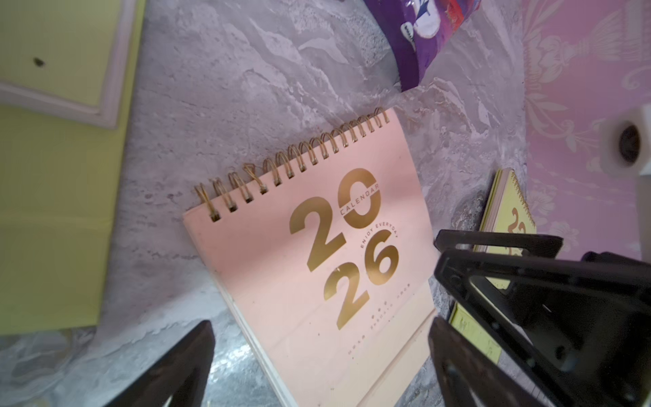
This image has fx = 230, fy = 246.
Is the gold spiral seen at (x=295, y=151) left or right of the robot hand?
left
Shift needed to aim at the purple snack packet seen at (x=419, y=24), excluding any forward motion?
0.068 metres to the right / 0.119 metres up
image from the wrist: is it up or down to get on the gold spiral seen at (x=295, y=151)
up
